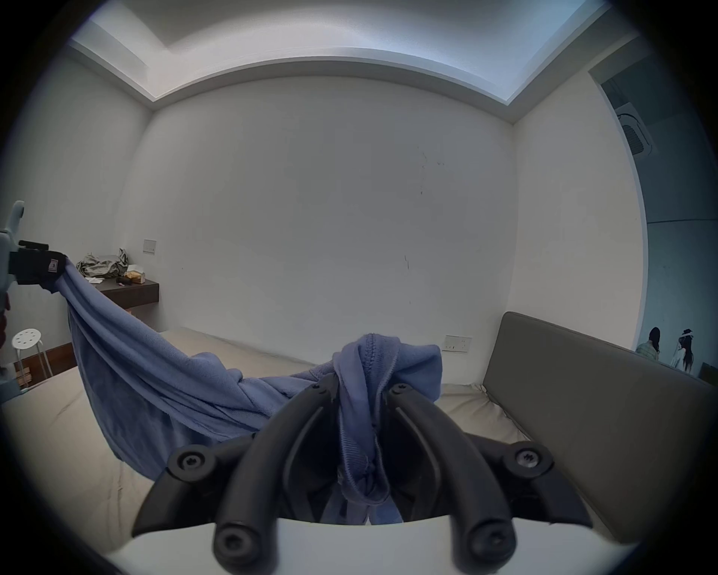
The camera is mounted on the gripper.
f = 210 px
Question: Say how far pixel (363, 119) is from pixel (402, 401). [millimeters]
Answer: 1395 mm.

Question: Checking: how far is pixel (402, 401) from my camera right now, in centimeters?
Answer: 8.0 cm.

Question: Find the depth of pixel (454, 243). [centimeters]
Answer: 107.3 cm.

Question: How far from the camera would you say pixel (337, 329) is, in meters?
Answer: 1.109 m.

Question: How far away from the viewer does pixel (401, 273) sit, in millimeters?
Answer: 1085 mm.

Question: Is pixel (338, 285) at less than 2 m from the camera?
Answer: Yep.

